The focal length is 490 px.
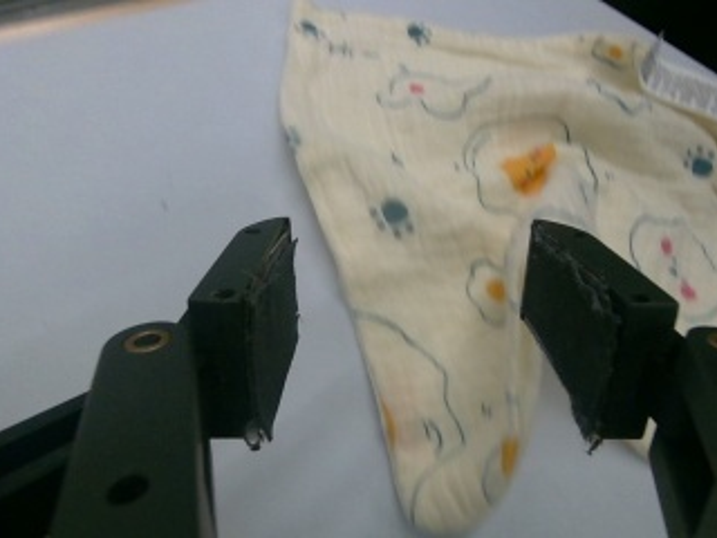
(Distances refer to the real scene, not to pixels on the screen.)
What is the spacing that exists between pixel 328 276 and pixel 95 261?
8.4 centimetres

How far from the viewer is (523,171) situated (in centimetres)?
23.7

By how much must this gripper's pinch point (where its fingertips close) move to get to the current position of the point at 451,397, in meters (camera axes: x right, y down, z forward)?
(0.018, 0.043, 0.057)

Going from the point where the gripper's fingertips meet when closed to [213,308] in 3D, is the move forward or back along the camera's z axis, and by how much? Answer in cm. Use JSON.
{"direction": "back", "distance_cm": 3.5}

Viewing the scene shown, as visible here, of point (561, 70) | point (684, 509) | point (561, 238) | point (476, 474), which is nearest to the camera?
point (684, 509)

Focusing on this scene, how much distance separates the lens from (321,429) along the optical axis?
0.514 ft

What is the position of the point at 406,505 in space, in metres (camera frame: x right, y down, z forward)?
(0.015, 0.072, 0.147)

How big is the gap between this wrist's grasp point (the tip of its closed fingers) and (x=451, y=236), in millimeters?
102

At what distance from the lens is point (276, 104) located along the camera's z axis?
24.1cm

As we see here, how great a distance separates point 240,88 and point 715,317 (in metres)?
0.244

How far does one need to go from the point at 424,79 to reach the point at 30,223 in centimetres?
20.0

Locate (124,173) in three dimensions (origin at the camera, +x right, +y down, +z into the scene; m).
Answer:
(-0.096, -0.039, 0.204)

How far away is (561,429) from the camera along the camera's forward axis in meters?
0.167

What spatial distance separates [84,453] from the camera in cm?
5.5

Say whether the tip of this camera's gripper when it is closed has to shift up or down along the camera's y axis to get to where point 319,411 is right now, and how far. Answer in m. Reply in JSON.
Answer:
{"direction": "down", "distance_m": 0.044}

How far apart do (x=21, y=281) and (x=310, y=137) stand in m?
0.129

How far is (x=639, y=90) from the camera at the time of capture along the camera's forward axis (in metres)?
0.257

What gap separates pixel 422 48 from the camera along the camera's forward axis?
0.941ft

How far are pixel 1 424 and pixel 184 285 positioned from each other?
0.066 meters

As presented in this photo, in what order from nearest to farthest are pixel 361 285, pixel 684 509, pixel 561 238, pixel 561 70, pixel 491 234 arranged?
pixel 684 509 < pixel 561 238 < pixel 361 285 < pixel 491 234 < pixel 561 70

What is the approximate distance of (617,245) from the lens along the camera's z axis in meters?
0.219

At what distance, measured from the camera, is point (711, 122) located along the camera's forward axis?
24.7cm

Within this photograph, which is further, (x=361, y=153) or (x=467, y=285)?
(x=361, y=153)

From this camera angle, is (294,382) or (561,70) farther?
(561,70)

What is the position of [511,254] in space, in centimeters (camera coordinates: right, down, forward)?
(6.6, -0.6, 20.5)

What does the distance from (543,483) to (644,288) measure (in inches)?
4.08

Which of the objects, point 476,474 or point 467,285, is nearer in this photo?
point 476,474
